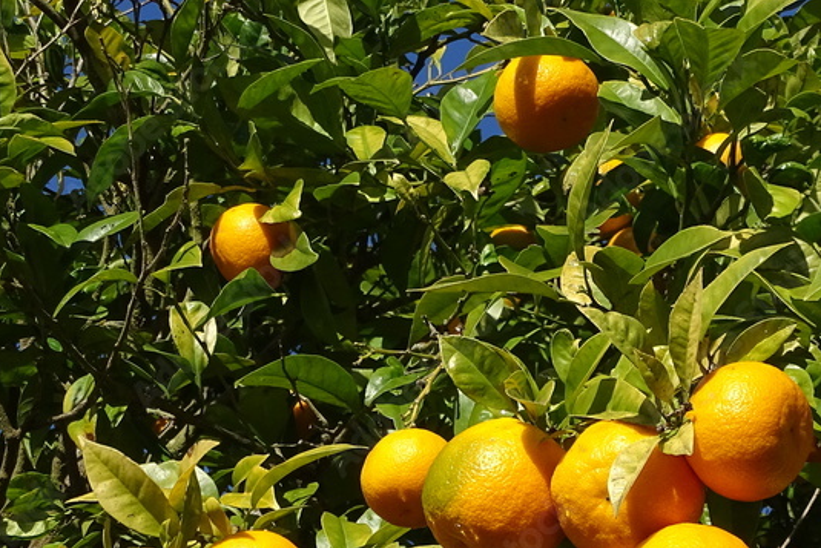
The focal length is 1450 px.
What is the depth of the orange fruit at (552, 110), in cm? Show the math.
Endpoints: (493, 104), (598, 104)
True span ~ 15.6 cm
Apparent span = 598 - 493 = 105 px
Distance = focal length * true span / apparent span = 1450 * 15.6 / 105 = 215.4 cm
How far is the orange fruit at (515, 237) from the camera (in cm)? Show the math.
Endpoints: (490, 237), (536, 237)
True span ~ 8.3 cm
Apparent span = 536 - 490 = 46 px
Distance = focal length * true span / apparent span = 1450 * 8.3 / 46 = 261.6 cm
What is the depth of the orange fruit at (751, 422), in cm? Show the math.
Endpoints: (751, 361), (751, 501)
True span ~ 15.1 cm
Apparent span = 501 - 361 = 140 px
Distance = focal length * true span / apparent span = 1450 * 15.1 / 140 = 156.4 cm
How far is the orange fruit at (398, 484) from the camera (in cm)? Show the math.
Endpoints: (419, 428), (395, 525)
True span ~ 13.6 cm
Apparent span = sqrt((419 - 395)**2 + (525 - 428)**2) = 100 px
Distance = focal length * true span / apparent span = 1450 * 13.6 / 100 = 197.2 cm
